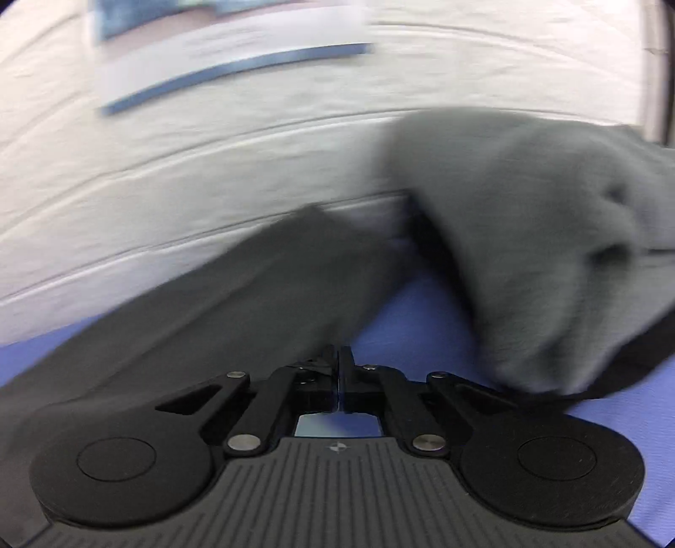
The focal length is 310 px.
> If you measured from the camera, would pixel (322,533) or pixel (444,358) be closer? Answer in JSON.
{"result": "pixel (322,533)"}
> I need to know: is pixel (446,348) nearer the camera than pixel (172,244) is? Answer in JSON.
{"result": true}
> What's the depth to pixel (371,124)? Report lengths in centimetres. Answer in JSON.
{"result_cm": 23.5}
